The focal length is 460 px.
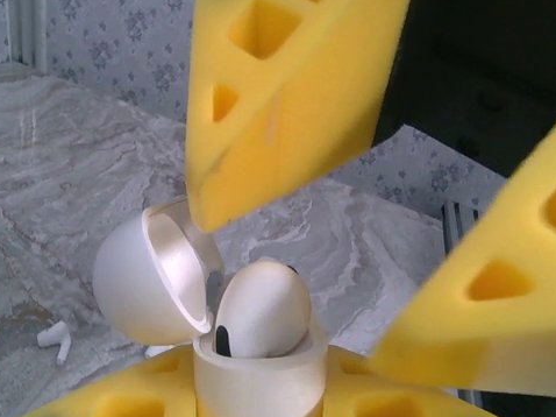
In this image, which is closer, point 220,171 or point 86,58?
point 220,171

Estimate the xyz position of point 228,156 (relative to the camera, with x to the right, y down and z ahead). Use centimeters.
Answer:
(-0.7, -0.8, 6.7)

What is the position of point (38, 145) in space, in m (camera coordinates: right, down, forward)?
(-0.289, -0.077, 0.533)

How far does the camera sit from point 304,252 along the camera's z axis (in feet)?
1.68

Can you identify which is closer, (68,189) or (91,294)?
(91,294)

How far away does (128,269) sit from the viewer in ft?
0.21

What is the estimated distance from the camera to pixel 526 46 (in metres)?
0.10

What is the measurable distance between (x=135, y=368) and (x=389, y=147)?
0.66 metres

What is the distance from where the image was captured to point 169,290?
0.203ft

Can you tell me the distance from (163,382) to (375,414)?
0.109 feet

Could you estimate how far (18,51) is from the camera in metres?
0.73

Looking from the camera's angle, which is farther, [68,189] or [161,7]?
[161,7]

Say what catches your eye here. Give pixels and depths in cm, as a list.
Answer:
- open charging case [257,389]: 6.3 cm

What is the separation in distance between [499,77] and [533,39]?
0.038 feet

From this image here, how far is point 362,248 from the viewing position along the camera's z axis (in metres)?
0.55

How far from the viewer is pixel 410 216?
642 mm

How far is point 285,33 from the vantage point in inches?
2.96
